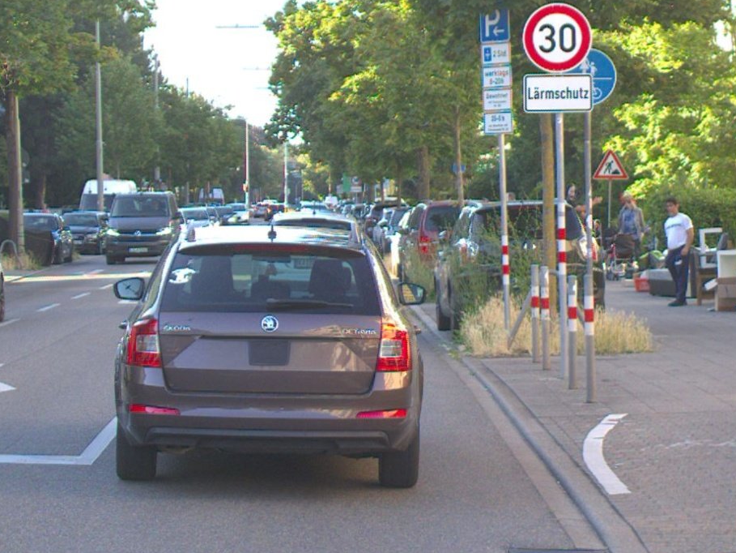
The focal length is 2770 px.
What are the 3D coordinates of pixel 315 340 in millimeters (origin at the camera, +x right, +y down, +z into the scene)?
(-275, 330, 14497)

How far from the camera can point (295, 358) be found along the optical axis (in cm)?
1465

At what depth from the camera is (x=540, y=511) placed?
15.2 meters

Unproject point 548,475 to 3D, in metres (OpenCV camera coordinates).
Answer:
(1.10, 1.20, 16.94)

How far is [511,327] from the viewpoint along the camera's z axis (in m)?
29.5

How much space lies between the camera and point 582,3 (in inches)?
1125

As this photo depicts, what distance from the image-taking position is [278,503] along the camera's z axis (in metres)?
15.0

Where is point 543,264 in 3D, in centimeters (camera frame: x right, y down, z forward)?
(194, -13, 3071)

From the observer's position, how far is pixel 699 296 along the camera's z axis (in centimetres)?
3977

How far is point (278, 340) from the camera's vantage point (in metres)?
14.5

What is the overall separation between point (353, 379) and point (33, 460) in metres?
3.04

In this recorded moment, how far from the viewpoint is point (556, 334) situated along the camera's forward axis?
26903 mm

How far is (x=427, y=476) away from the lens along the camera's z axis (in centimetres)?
1526
